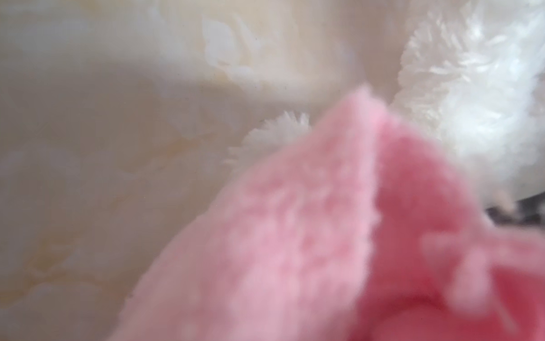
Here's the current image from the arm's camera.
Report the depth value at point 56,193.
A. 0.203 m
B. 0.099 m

B.

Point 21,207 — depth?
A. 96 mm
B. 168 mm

A.

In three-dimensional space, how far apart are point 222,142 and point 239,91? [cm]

2.1 cm.

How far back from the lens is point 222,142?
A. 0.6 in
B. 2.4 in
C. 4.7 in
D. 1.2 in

C.

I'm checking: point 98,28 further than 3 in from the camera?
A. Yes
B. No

A.

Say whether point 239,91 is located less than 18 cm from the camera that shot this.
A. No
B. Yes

B.

